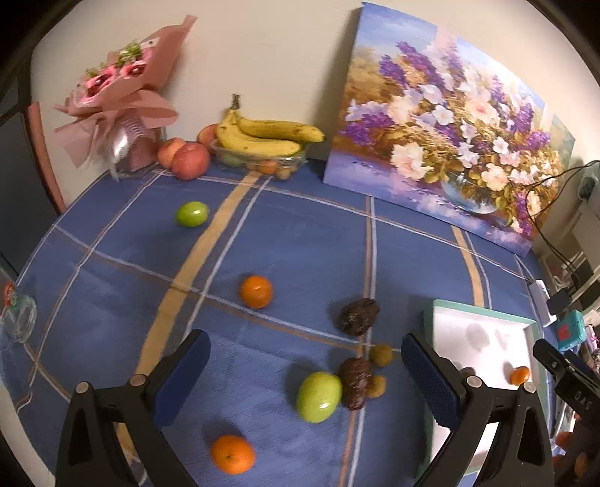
- Distance between the orange at pixel [257, 288] and the green fruit at pixel [319, 393] please
- 12.4 cm.
- I'd like to know the width of the orange at pixel [257, 288].
- 3.6 cm.
- What's the camera depth reading for the dark brown wrinkled fruit at pixel [357, 317]?
- 23.3 cm.
